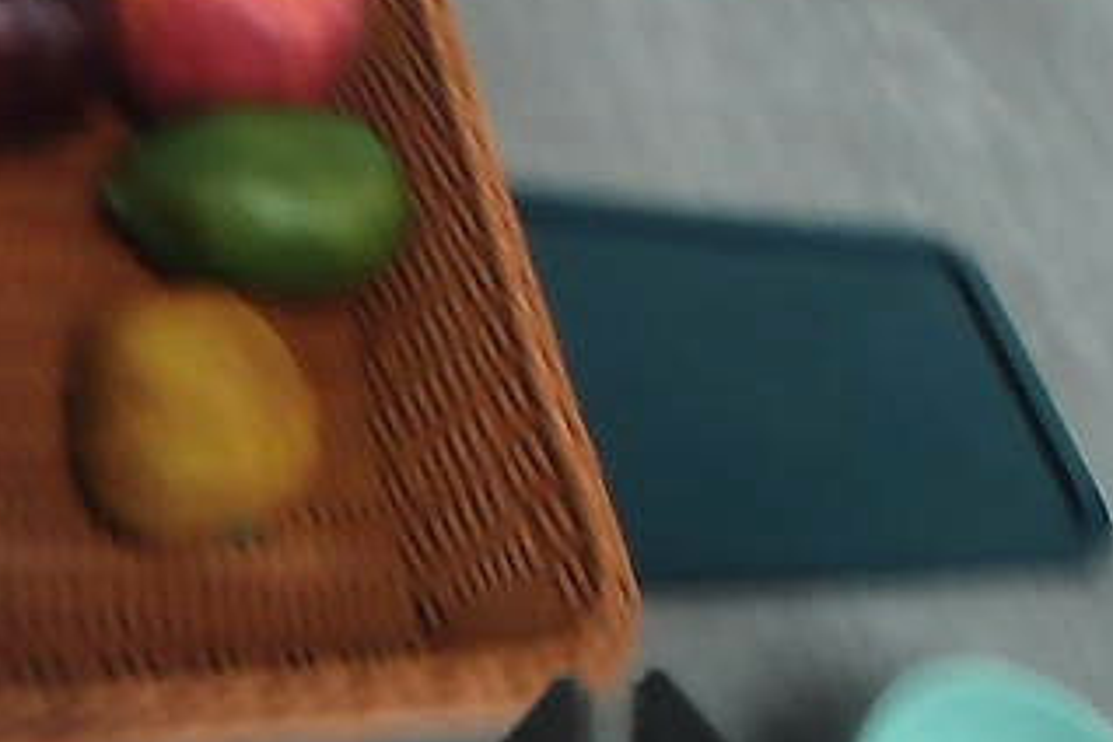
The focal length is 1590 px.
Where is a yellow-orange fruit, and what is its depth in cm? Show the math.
Location: (194, 411)
Edge pixels: (199, 288), (199, 544)
Size in the image = 544 - 288 = 256 px
Actual size ≈ 6.6 cm
Distance from the camera = focal length × actual size / size in the image = 1590 × 6.6 / 256 = 41.0 cm
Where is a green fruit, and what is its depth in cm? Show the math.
Location: (264, 194)
Edge pixels: (106, 204), (411, 204)
Size in the image = 411 - 106 = 305 px
Actual size ≈ 8.3 cm
Distance from the camera = focal length × actual size / size in the image = 1590 × 8.3 / 305 = 43.3 cm
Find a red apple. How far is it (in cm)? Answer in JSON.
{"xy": [232, 1], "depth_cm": 44.5}
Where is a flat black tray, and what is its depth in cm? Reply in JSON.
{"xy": [799, 393], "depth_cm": 57.2}
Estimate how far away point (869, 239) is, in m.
0.653
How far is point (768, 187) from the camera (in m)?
0.647
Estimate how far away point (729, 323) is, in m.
0.578
